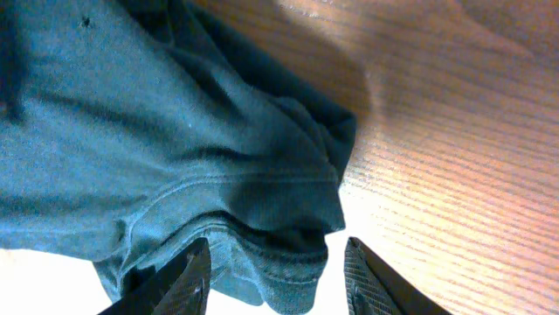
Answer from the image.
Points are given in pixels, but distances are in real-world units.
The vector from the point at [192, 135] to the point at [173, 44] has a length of four centimetres.
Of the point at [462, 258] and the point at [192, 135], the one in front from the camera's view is the point at [192, 135].
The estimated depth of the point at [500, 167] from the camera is thirteen centimetres.
